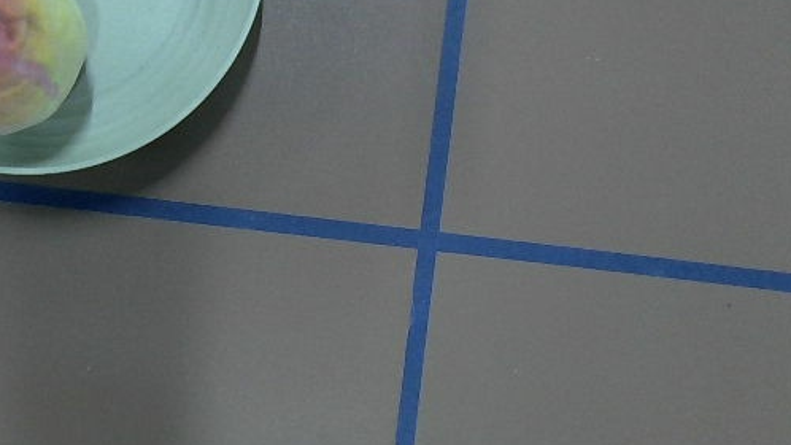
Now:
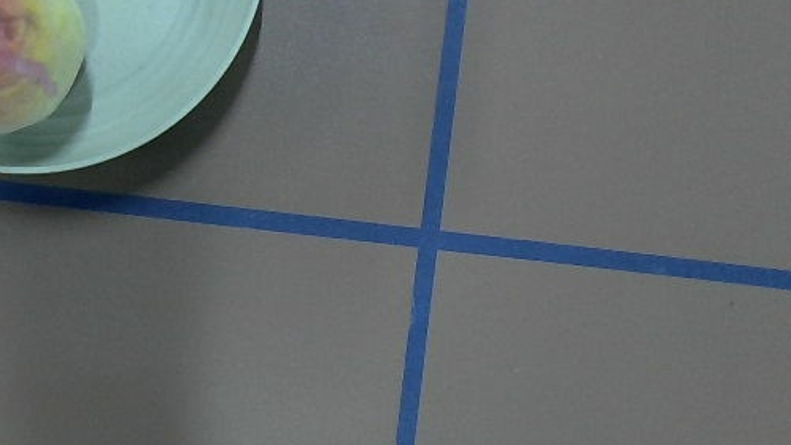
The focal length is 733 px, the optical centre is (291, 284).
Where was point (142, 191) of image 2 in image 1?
[143, 192]
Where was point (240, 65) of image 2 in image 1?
[240, 67]
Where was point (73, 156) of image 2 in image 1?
[74, 157]
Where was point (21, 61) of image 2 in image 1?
[22, 62]
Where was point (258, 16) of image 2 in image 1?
[258, 18]
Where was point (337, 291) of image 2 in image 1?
[337, 292]
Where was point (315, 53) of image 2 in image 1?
[315, 55]
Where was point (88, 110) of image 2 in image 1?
[88, 111]
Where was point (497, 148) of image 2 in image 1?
[497, 150]
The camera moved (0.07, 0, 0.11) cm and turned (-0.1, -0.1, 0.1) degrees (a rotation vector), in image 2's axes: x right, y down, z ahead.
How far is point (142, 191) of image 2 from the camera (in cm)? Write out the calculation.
Match in image 1: (143, 192)
Lens distortion: small
Corrected for the turn = (143, 192) rotated by (0.1, 0.1, -0.1) degrees = (144, 191)
Shift in x = 144 - 142 = 2 px, too small to triangulate
Depth by eye ≈ 37.8 cm
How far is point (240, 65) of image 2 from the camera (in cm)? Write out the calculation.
Match in image 1: (240, 67)
Lens distortion: small
Corrected for the turn = (240, 67) rotated by (0.1, 0.1, -0.1) degrees = (241, 66)
Shift in x = 241 - 240 = 1 px, too small to triangulate
Depth by eye ≈ 37.9 cm
